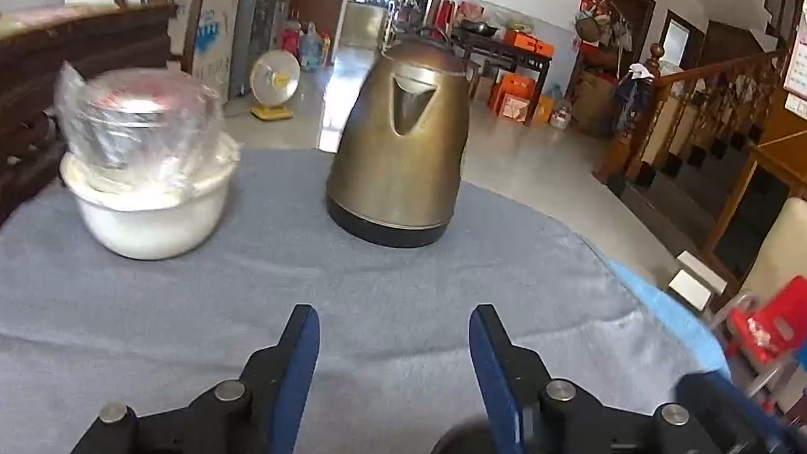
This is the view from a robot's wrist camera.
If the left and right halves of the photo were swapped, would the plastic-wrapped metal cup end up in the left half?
No.

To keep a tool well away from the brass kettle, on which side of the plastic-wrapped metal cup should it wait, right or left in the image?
Left.

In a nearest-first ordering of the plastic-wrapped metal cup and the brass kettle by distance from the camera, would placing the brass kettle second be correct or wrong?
Correct.

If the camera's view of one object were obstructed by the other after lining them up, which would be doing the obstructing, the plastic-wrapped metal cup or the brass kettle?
The plastic-wrapped metal cup.

